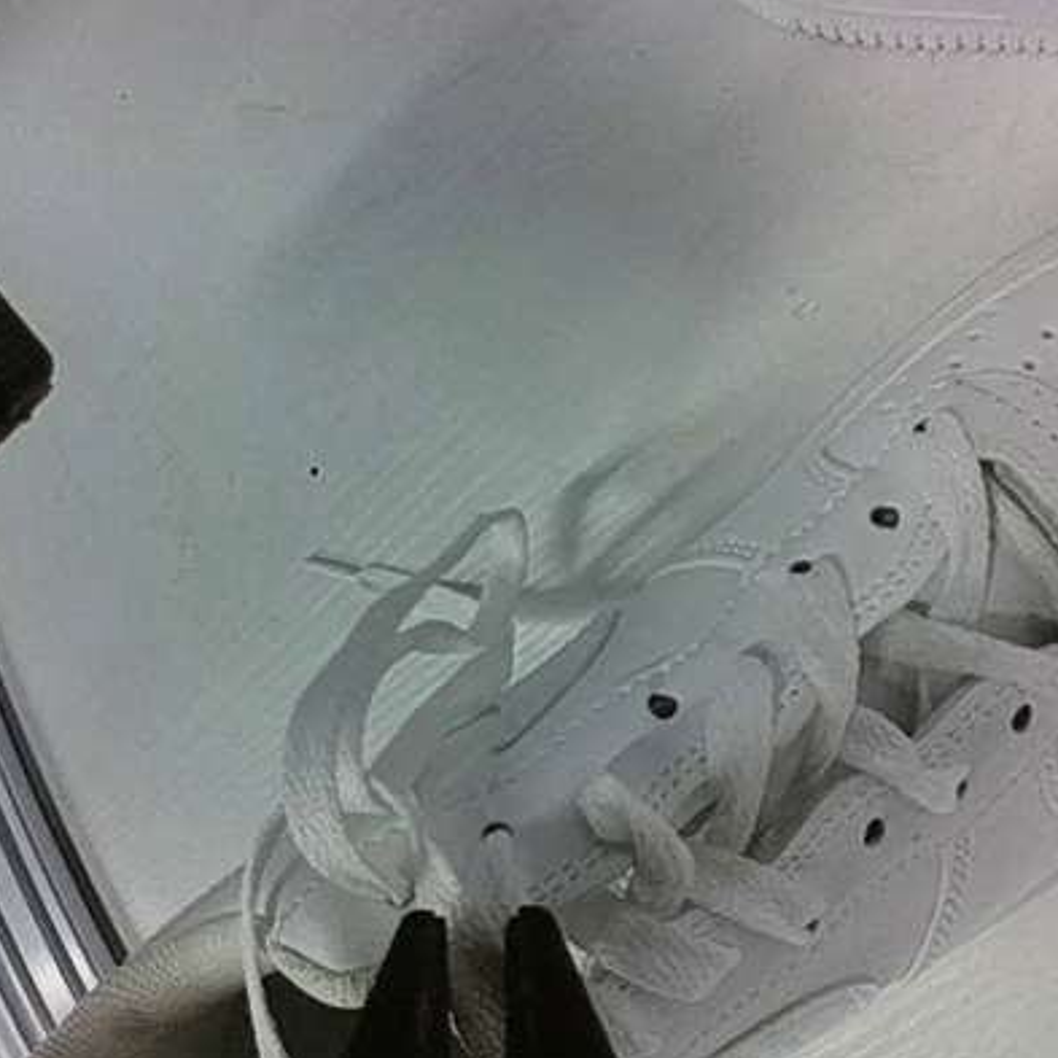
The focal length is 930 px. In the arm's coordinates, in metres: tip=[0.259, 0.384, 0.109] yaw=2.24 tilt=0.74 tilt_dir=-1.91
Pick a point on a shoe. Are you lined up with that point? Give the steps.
Shoe: at (959, 639)
Spot straight below the gripper: (711, 771)
Error right in the image ≈ 0.049 m
Error up in the image ≈ 0.031 m
Image right, in the arm's axes = (cos(yaw), sin(yaw)) = (cos(2.24), sin(2.24)) = (-0.620, 0.784)
Image up, in the arm's axes = (-sin(yaw), cos(yaw)) = (-0.784, -0.620)
Move = error right × image right + error up × image up = 0.049 × (-0.620, 0.784) + 0.031 × (-0.784, -0.620) = (-0.055, 0.019) m
Goal = tip + move = (0.259, 0.384) + (-0.055, 0.019) = (0.204, 0.403) m
Length of the move = √((-0.055)² + 0.019²) = 0.058 m
Lined up (within 0.02 m)? 0.058 ≥ 0.02, so no
